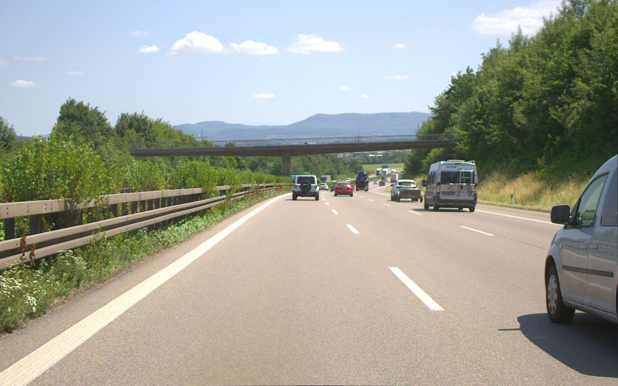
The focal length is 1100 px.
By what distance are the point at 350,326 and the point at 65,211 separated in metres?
6.91

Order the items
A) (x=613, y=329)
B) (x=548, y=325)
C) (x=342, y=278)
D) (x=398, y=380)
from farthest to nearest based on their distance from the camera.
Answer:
1. (x=342, y=278)
2. (x=548, y=325)
3. (x=613, y=329)
4. (x=398, y=380)

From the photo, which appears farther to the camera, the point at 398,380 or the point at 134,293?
the point at 134,293

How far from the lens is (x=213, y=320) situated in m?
11.5

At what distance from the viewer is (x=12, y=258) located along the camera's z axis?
40.2 ft

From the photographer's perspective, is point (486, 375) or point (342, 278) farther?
point (342, 278)

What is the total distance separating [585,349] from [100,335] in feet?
14.6

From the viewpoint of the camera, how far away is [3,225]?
15263mm

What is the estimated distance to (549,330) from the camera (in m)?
11.0

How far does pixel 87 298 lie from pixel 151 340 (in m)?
3.52

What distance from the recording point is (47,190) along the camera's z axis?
1571cm

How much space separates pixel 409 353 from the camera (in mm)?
9510

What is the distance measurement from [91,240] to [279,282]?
10.1 feet

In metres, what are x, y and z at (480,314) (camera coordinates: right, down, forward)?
(1.94, 1.39, 12.31)

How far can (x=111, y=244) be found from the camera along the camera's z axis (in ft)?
53.3

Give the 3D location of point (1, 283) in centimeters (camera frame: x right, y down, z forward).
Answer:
(-285, 88, 1026)

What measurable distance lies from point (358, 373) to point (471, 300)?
545 cm

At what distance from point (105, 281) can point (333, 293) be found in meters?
3.21

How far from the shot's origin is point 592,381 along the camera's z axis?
8.25 m

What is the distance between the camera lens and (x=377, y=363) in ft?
29.2

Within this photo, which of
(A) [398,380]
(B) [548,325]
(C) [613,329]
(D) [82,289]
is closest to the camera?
(A) [398,380]

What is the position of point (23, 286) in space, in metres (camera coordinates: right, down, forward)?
(-2.69, 0.92, 10.46)

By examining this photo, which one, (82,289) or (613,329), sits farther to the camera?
(82,289)
